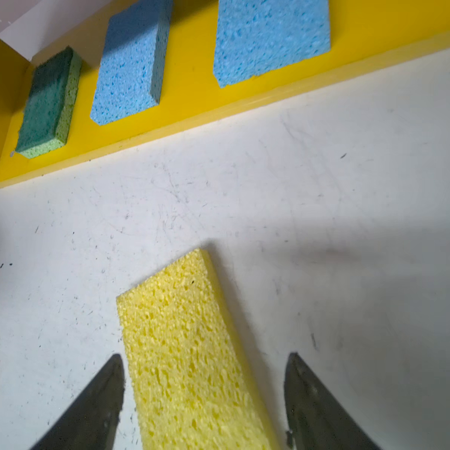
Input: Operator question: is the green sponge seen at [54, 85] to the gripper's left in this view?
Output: yep
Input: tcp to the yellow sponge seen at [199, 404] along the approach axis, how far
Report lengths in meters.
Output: 0.020 m
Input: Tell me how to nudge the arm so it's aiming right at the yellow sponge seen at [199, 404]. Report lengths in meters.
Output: 0.002 m to the left; 0.059 m down
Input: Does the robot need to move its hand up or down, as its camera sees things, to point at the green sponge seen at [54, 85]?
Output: up
